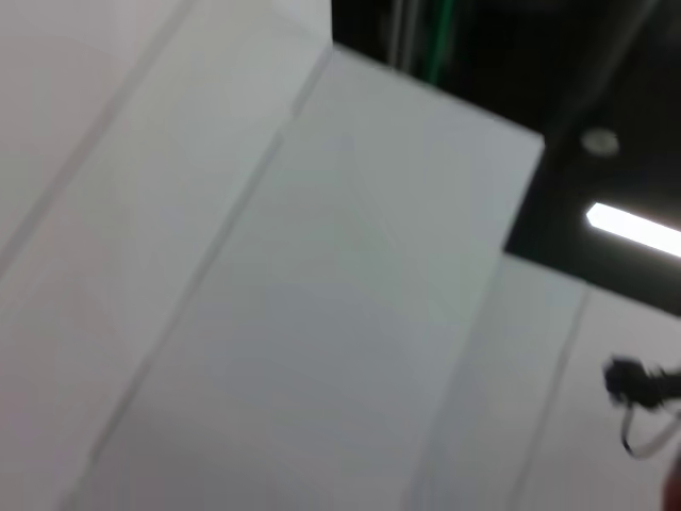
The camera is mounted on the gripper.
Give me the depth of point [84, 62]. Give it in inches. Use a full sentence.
Point [84, 62] sits 19.9 inches from the camera.

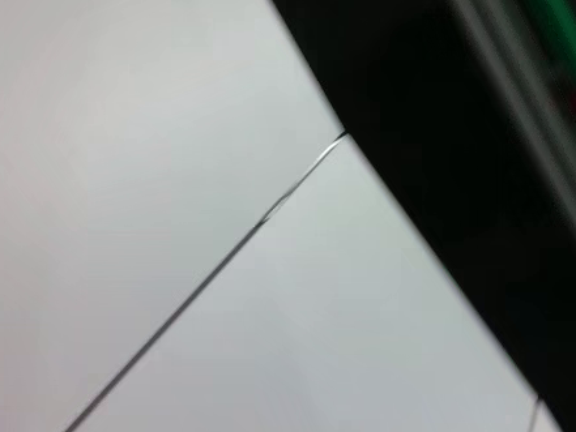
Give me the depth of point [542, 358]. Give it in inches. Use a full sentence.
Point [542, 358] sits 102.0 inches from the camera.

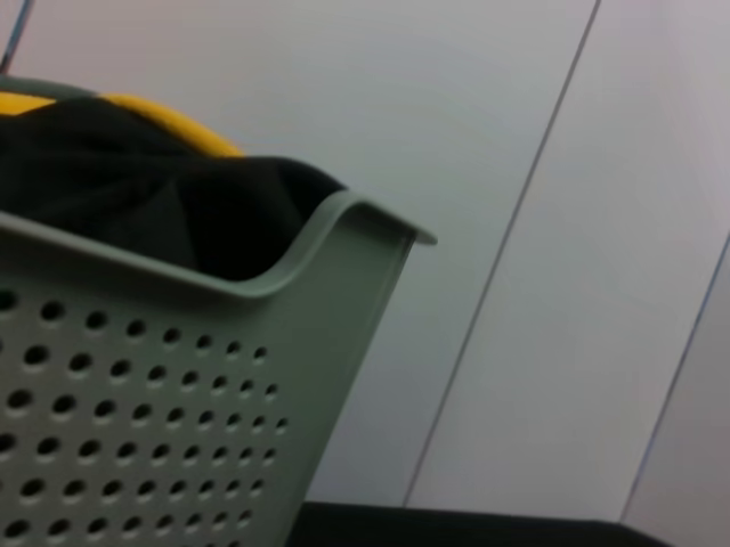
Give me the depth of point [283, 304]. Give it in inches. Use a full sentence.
Point [283, 304] sits 8.4 inches from the camera.

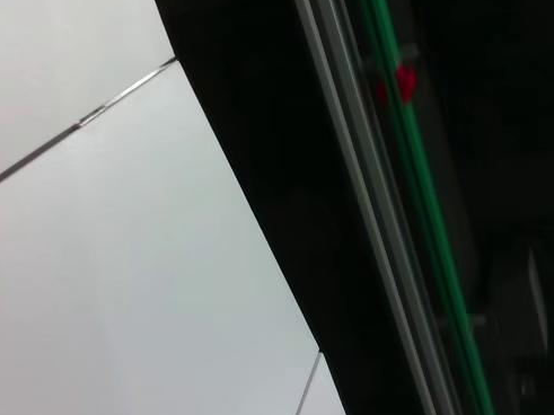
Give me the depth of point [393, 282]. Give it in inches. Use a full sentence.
Point [393, 282] sits 82.6 inches from the camera.

